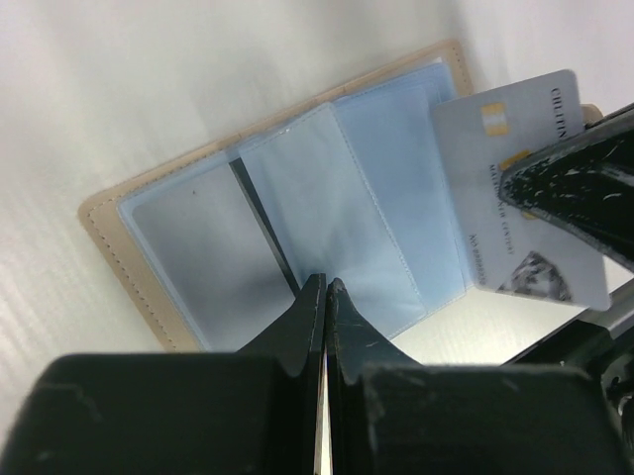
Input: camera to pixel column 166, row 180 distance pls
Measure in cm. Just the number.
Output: 13.2
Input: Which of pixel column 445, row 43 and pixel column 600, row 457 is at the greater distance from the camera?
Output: pixel column 445, row 43
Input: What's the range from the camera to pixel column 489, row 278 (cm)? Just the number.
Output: 17.1
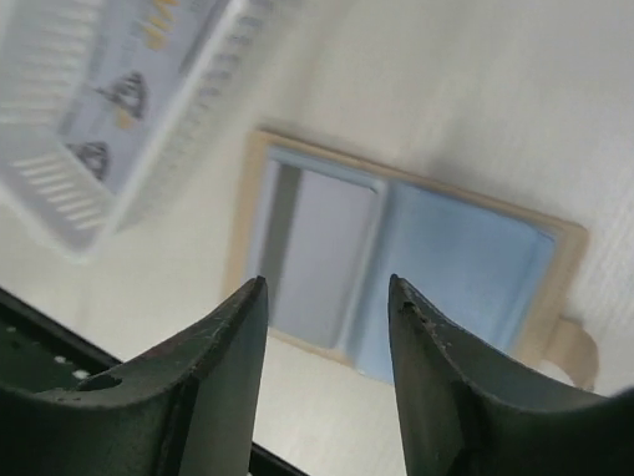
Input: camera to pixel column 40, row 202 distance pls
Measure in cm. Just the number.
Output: 26.0
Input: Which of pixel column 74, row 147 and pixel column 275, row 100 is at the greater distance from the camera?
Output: pixel column 74, row 147
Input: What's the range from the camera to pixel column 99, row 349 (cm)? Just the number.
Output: 32.3
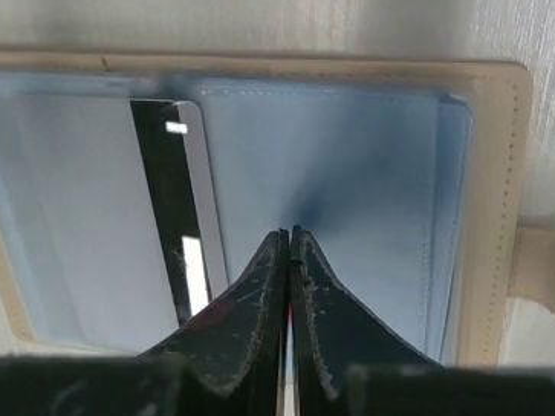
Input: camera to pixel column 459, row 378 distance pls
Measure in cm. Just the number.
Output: 3.4
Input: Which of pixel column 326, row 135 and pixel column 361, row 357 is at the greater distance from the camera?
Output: pixel column 326, row 135
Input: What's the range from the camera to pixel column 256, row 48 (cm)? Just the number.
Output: 13.8
